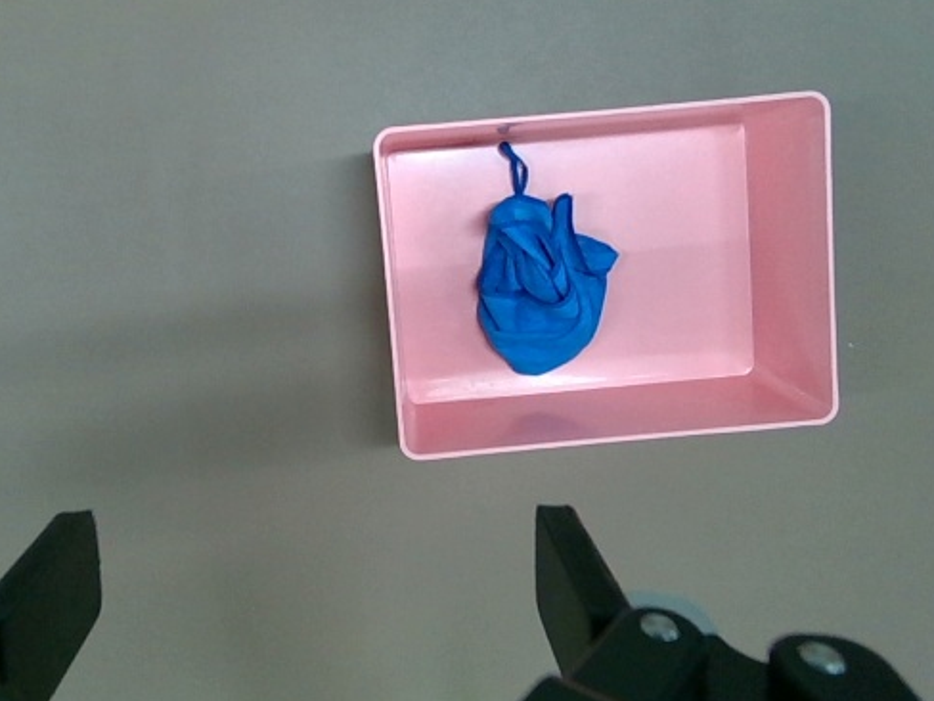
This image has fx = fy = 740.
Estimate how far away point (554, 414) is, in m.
0.587
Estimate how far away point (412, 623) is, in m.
0.653
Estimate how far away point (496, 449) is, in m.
0.539
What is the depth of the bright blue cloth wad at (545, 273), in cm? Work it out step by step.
True size ~ 15.0 cm
Opposite edges: (529, 375), (559, 195)
Apparent size = sqrt((559 - 529)**2 + (375 - 195)**2) = 182 px
Depth = focal length * true size / apparent size = 740 * 15.0 / 182 = 61.0 cm
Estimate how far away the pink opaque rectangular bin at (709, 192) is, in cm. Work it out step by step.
True size ~ 33.4 cm
Opposite edges: (387, 295), (832, 257)
Apparent size = sqrt((832 - 387)**2 + (295 - 257)**2) = 447 px
Depth = focal length * true size / apparent size = 740 * 33.4 / 447 = 55.3 cm
